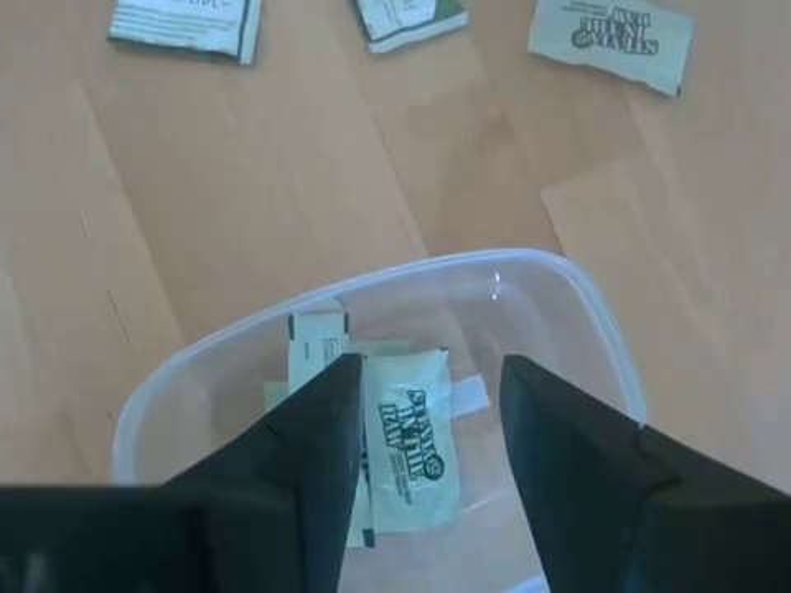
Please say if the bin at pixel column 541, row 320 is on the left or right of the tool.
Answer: right
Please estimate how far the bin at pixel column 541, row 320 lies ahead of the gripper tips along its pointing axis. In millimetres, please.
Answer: 87
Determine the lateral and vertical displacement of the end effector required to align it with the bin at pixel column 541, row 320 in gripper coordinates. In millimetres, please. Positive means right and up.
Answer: [48, -22]
